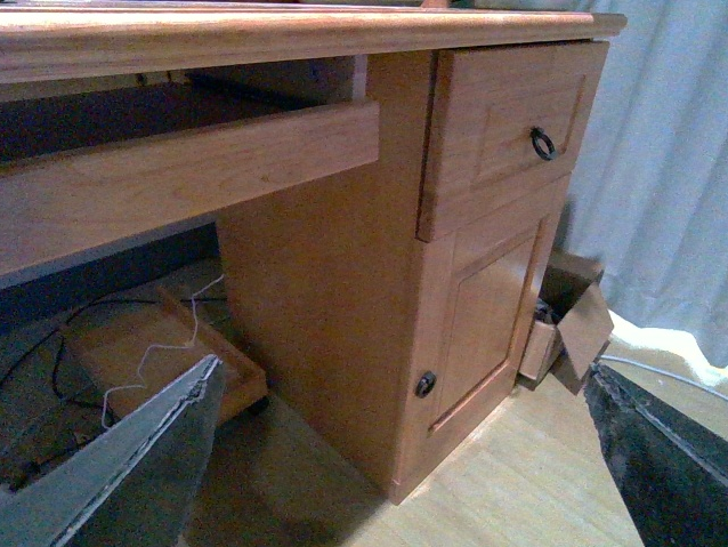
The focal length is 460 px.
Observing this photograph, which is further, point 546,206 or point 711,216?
point 711,216

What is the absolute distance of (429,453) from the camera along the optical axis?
773 millimetres

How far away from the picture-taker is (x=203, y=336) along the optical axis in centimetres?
91.9

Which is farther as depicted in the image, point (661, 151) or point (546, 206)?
point (661, 151)

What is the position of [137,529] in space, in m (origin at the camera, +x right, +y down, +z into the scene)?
(-0.036, 0.040, 0.070)

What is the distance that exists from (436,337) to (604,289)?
2.736 ft

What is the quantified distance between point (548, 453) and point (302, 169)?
76.2cm

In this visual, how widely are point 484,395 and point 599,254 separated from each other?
611 millimetres

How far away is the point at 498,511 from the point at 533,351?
316mm

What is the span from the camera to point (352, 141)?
0.407 m

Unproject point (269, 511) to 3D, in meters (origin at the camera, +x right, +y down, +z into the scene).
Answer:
(-0.154, 0.390, 0.737)

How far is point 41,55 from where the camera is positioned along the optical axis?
0.654ft

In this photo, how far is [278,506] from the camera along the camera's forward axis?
29.23 inches

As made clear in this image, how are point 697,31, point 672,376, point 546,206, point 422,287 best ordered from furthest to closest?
point 672,376, point 697,31, point 546,206, point 422,287

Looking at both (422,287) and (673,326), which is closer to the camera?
(422,287)

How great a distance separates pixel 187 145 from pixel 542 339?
31.54 inches

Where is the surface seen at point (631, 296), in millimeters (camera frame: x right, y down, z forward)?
(705, 60, 1191)

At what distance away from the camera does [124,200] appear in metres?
0.263

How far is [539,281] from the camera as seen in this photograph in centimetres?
80.4

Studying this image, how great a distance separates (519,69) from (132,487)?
0.534 meters

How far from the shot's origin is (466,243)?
22.25 inches

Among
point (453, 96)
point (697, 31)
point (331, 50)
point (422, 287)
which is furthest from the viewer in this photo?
point (697, 31)

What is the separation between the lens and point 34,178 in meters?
0.230
